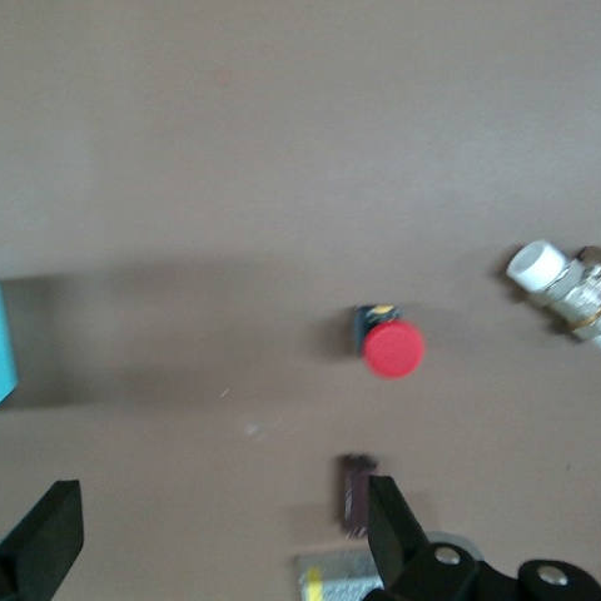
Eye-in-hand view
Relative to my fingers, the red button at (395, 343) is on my right.
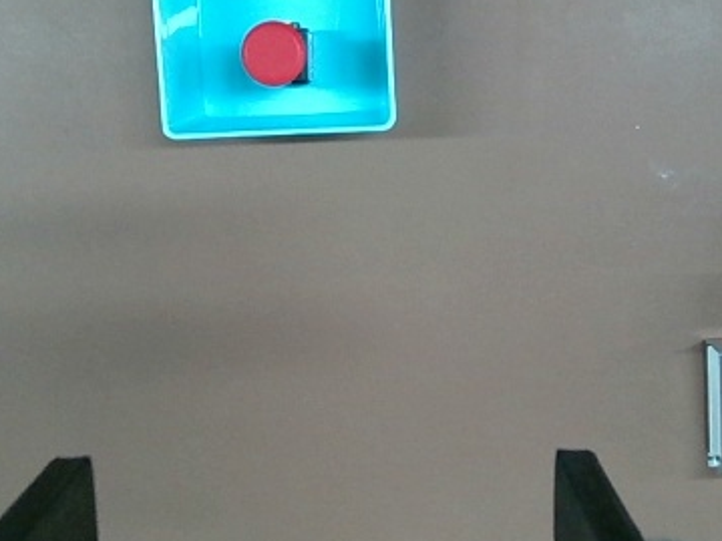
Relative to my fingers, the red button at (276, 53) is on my left.
